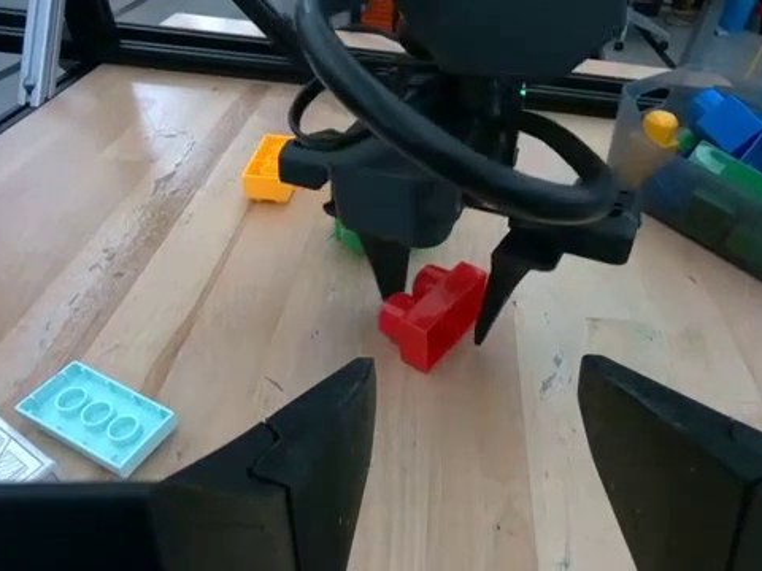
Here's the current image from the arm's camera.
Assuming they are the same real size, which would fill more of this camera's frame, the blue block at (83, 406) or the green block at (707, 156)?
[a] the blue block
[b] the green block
[a]
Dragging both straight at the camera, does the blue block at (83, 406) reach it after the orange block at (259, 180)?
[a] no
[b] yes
[a]
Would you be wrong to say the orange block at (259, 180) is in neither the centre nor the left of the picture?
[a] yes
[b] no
[a]
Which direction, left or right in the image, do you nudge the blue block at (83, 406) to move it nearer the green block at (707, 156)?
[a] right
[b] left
[a]
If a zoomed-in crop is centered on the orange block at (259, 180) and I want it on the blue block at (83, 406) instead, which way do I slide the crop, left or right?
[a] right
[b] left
[b]
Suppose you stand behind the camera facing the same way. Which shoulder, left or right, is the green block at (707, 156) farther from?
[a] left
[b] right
[a]
